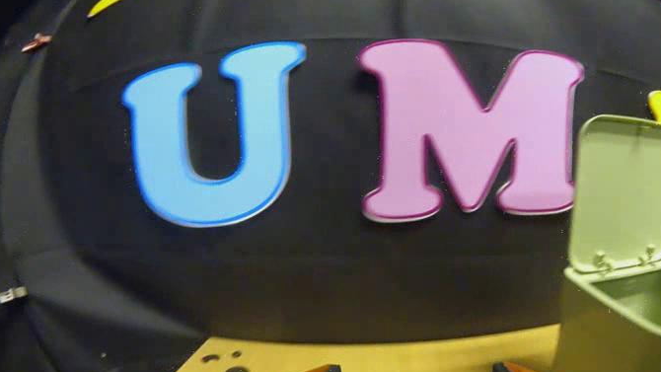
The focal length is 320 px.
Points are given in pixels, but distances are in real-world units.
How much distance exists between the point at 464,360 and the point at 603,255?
0.372m

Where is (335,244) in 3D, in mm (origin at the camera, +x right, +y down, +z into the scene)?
(7, 104, 495)

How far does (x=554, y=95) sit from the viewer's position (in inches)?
15.61

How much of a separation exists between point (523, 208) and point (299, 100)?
0.402 m

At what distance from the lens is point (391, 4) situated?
43.2 cm

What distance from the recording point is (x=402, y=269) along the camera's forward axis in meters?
0.489

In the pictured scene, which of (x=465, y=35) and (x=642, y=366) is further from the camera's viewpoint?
(x=465, y=35)

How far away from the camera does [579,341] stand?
0.654ft

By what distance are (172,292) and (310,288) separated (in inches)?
12.23

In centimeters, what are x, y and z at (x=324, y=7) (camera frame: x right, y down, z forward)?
(-3.3, -33.7, 45.0)

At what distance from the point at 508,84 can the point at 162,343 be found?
0.921 m

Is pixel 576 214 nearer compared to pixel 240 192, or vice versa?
pixel 576 214

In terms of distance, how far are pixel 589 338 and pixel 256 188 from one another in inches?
19.34

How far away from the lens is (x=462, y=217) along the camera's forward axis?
0.455 m

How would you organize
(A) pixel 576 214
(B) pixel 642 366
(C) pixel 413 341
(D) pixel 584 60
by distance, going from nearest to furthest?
(B) pixel 642 366, (A) pixel 576 214, (D) pixel 584 60, (C) pixel 413 341

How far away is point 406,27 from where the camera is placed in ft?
1.423

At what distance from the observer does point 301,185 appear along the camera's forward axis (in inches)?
19.23

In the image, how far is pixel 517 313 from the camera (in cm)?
47.3

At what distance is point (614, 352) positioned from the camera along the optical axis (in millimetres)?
137

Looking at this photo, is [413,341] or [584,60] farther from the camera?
[413,341]

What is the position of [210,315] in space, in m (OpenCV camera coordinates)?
(-0.265, 0.285, 0.574)

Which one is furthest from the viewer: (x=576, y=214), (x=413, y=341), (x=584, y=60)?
(x=413, y=341)

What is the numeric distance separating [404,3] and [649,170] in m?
0.449
